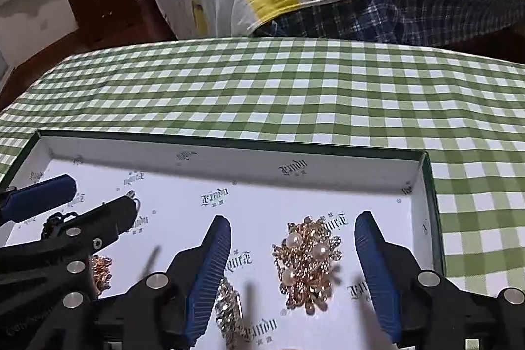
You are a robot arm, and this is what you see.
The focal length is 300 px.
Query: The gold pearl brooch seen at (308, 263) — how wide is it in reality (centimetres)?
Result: I'd say 3.5 centimetres.
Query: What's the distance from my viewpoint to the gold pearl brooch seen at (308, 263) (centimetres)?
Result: The depth is 15.4 centimetres.
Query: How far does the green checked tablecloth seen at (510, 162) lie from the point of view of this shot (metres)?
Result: Roughly 0.189 metres.
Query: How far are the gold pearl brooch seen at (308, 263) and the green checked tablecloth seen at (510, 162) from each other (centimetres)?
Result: They're about 17.1 centimetres apart.
